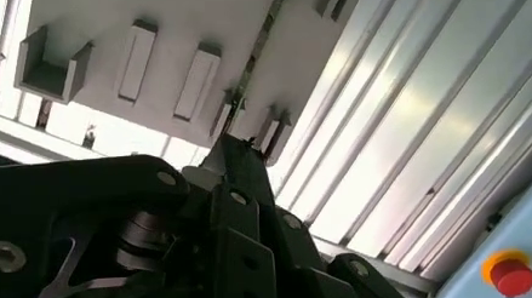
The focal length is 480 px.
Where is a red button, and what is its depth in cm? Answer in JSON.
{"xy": [513, 279], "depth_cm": 36.8}
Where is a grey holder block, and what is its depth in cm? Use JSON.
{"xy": [57, 82], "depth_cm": 33.5}
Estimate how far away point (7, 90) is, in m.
0.370
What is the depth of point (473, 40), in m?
0.335
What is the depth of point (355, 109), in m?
0.366
